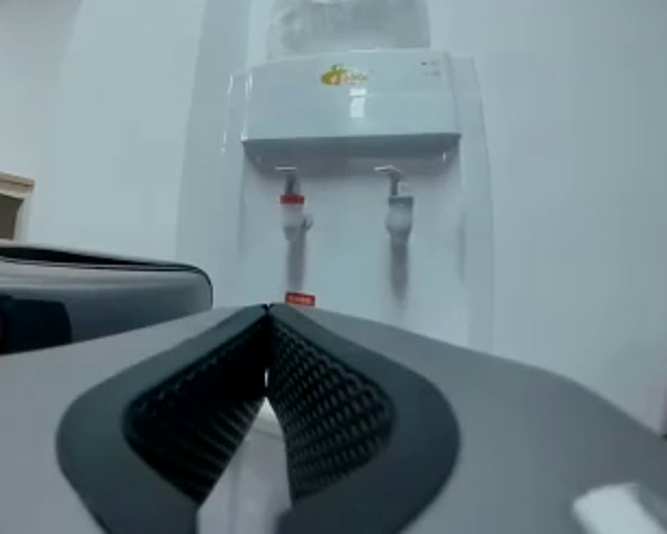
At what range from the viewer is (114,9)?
0.564 metres

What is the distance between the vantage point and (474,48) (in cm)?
64.1

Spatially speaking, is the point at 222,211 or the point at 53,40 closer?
the point at 222,211

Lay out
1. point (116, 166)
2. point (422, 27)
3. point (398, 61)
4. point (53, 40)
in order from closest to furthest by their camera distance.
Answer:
point (398, 61), point (422, 27), point (116, 166), point (53, 40)

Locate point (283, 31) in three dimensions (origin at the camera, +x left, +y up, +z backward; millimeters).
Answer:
(65, 336, -387)

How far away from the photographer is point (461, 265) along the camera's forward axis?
13.11 inches

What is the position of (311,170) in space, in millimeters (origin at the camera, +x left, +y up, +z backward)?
(23, 107, -360)

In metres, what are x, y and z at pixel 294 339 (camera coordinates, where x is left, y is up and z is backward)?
(0.011, -0.022, -0.101)

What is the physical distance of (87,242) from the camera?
0.616 metres

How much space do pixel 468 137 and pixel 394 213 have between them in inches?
4.34

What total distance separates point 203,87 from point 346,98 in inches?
17.26

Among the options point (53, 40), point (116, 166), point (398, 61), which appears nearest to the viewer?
point (398, 61)

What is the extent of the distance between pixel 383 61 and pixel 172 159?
1.508ft

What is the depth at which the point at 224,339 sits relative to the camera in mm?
93

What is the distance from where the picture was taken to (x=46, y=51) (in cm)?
89.6

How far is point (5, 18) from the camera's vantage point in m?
0.936

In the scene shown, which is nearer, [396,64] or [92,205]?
[396,64]

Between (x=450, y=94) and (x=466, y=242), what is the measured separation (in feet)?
0.491

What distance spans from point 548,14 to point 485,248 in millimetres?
748

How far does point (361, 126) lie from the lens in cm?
31.7

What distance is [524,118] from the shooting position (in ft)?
2.117

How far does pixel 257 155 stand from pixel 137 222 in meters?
0.391

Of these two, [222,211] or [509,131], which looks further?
[509,131]
